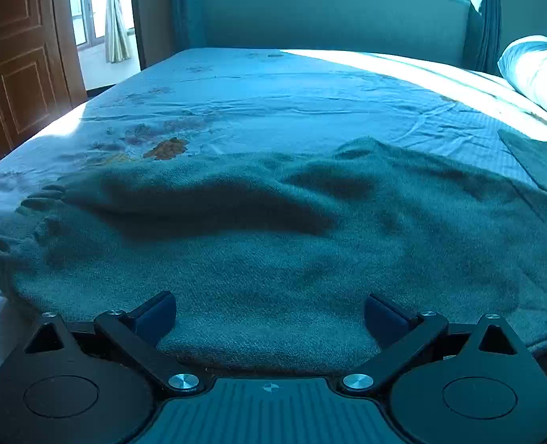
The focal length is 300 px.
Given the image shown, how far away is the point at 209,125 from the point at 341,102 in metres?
0.213

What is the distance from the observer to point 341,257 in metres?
0.184

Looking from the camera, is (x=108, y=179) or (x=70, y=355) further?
(x=108, y=179)

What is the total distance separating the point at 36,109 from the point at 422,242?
2.236m

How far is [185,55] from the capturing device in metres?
0.996

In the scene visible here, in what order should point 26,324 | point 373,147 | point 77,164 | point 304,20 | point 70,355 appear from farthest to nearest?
point 304,20
point 77,164
point 373,147
point 26,324
point 70,355

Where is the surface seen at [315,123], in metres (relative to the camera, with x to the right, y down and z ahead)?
(0.056, -0.132, 0.382)

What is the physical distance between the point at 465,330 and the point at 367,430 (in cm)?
5.9

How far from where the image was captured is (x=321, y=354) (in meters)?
0.133

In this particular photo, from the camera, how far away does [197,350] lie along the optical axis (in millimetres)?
136

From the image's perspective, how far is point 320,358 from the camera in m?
0.132

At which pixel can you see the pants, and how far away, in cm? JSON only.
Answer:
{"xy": [271, 236], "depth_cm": 19.7}

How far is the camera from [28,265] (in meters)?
0.148

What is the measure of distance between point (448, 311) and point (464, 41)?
186.7 cm

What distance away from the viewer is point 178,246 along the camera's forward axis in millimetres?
189

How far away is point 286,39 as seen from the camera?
1.386 m

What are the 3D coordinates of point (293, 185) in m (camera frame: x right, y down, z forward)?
(0.016, -0.028, 0.230)

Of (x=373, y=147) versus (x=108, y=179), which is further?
(x=373, y=147)
